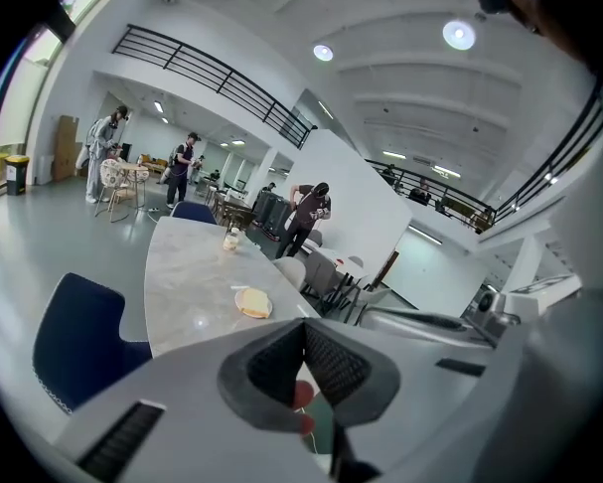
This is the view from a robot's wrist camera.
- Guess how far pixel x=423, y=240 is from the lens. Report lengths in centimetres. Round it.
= 407
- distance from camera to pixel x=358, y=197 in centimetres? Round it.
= 309
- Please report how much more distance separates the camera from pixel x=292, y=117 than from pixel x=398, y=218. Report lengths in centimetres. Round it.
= 131
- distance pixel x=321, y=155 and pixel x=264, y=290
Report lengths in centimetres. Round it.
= 412
